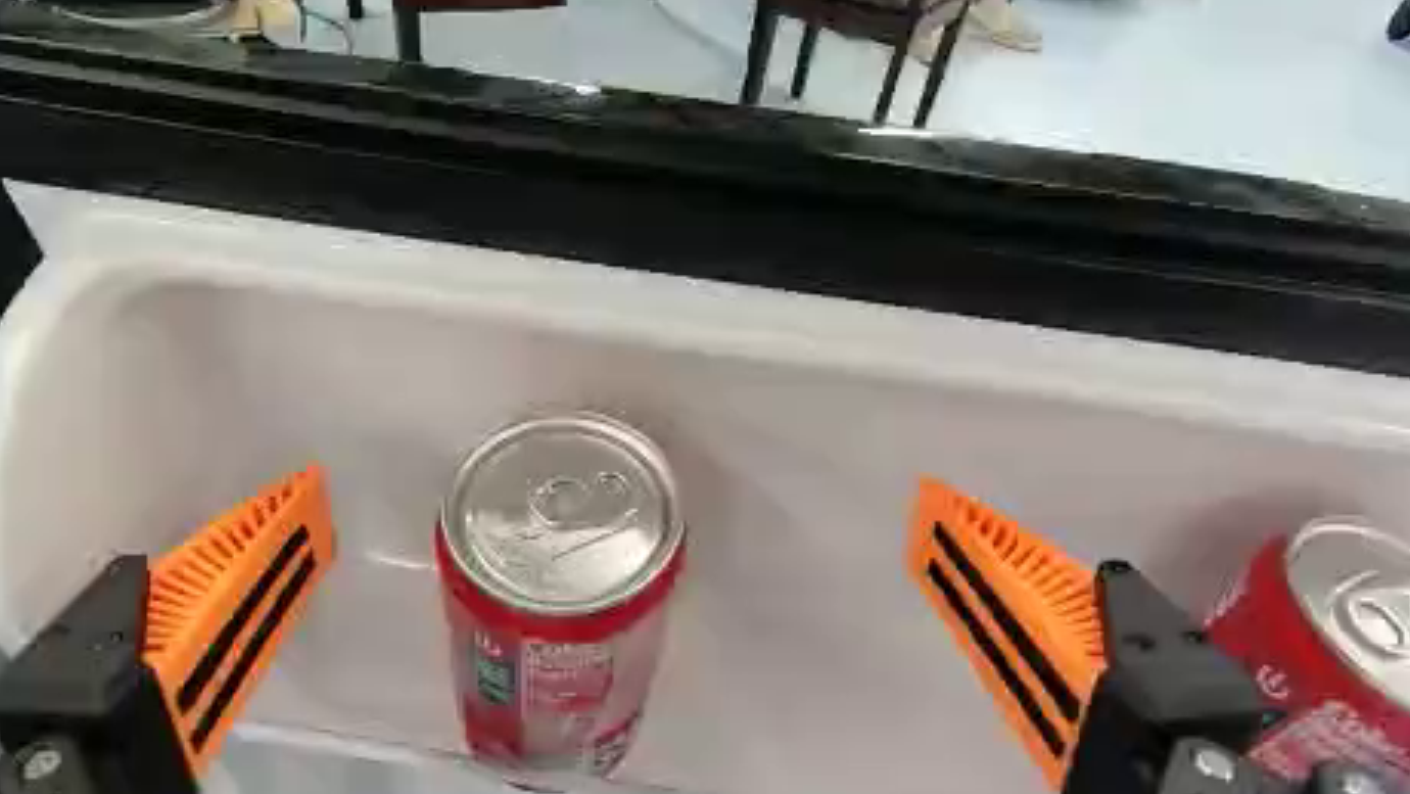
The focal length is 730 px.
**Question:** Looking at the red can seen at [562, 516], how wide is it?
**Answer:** 2in.

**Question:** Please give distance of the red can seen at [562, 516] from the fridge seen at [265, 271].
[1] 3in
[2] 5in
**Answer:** [1]

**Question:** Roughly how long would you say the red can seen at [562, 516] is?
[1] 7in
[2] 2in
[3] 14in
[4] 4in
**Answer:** [4]

